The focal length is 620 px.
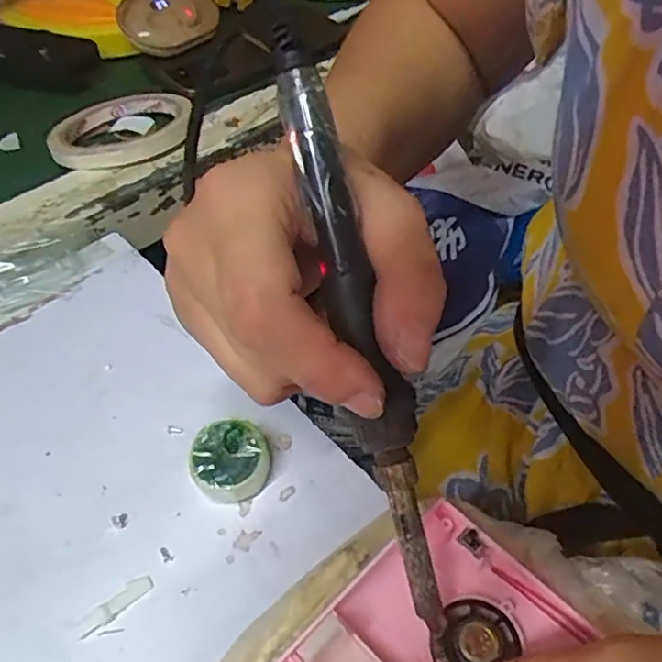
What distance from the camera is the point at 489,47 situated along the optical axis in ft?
1.150

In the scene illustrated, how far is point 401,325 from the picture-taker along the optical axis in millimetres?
174

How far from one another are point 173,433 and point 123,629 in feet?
0.279

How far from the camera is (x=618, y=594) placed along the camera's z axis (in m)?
0.211

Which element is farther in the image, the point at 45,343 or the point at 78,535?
the point at 45,343

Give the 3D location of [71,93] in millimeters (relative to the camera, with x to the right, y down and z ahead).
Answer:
(-212, -193, 505)

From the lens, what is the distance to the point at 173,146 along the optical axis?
410mm

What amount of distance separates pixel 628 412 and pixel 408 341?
147 millimetres

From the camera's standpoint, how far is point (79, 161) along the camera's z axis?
0.396m

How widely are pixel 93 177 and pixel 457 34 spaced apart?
23.7 centimetres

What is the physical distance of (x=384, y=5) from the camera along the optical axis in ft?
1.138

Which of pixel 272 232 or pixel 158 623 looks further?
pixel 158 623

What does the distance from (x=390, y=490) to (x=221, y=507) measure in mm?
106

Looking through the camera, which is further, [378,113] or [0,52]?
[0,52]

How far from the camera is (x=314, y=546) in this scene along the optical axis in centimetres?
25.5

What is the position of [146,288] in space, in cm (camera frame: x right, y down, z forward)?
(-10.3, -2.4, 34.7)

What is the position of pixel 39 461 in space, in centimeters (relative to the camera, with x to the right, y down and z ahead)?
(-13.2, 5.9, 28.2)

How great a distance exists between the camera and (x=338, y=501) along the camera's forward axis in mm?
267

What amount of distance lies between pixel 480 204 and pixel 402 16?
11.39 inches

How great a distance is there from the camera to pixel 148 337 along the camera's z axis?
1.076ft

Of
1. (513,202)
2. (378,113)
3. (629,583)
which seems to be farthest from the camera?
(513,202)

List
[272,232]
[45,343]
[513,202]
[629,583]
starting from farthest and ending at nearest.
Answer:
[513,202]
[45,343]
[629,583]
[272,232]

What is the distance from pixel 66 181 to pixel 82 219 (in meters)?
0.038
